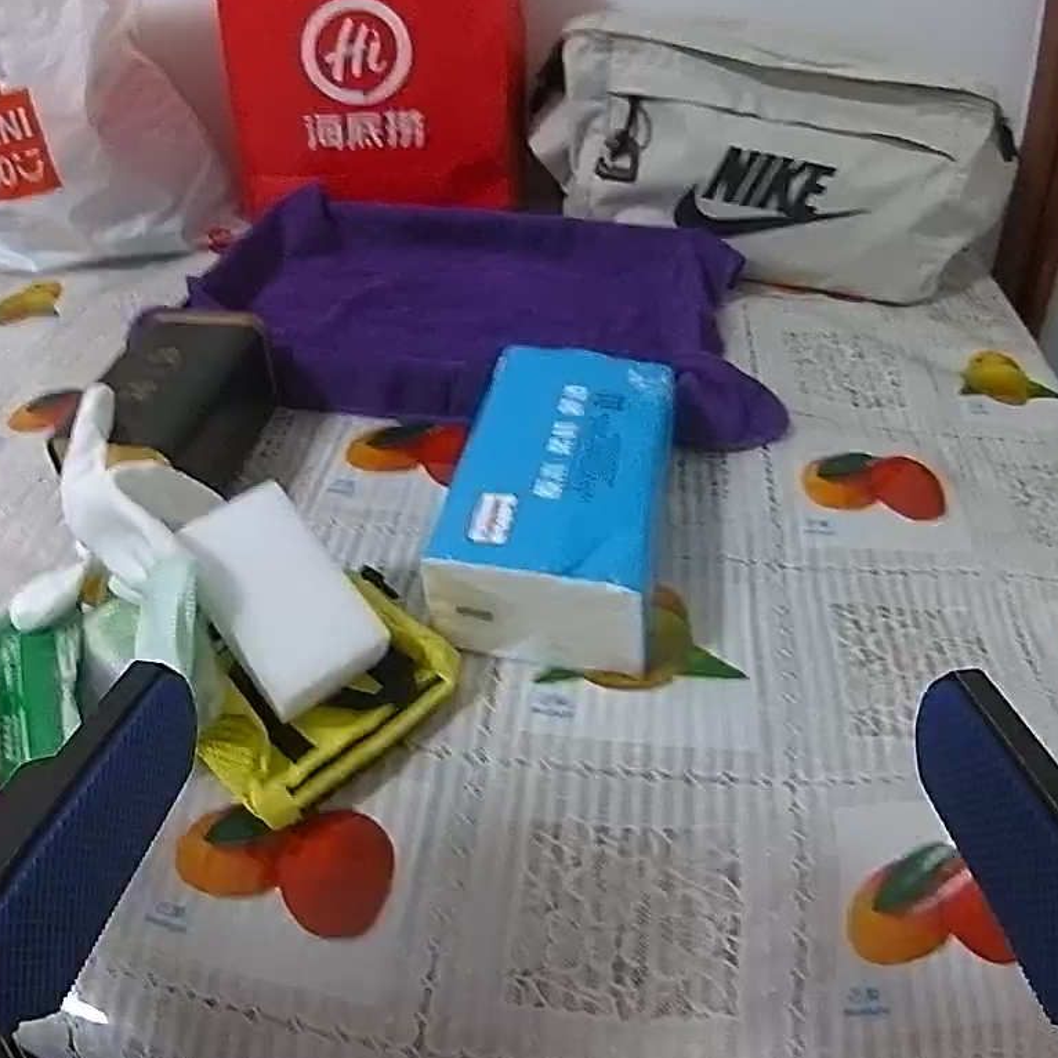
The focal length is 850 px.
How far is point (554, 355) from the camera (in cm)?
42.8
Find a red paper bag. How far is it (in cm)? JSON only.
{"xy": [374, 14], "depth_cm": 56.5}
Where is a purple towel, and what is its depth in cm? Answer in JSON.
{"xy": [390, 307], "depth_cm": 57.1}
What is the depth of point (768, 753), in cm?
31.2
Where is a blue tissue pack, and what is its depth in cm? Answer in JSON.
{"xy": [543, 544], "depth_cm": 32.6}
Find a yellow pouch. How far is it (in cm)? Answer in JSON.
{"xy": [275, 763], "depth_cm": 28.3}
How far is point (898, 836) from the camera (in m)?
0.28
